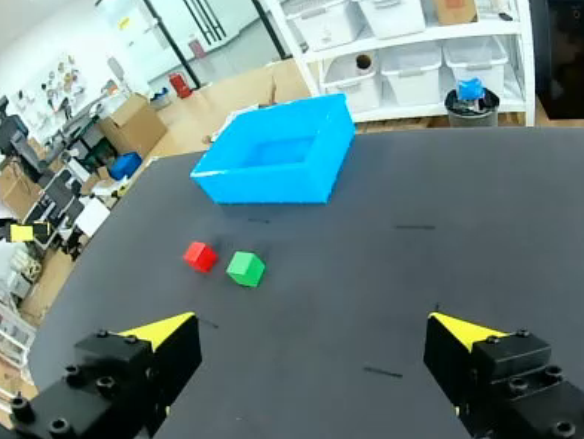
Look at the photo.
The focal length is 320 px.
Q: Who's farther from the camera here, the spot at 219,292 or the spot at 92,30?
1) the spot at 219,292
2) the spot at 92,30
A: 2)
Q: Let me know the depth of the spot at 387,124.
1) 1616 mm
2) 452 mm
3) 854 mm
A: 1)
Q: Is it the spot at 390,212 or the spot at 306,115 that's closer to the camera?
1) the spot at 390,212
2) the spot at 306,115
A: 1)
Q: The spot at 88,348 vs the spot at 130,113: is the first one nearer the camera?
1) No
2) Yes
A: 2)
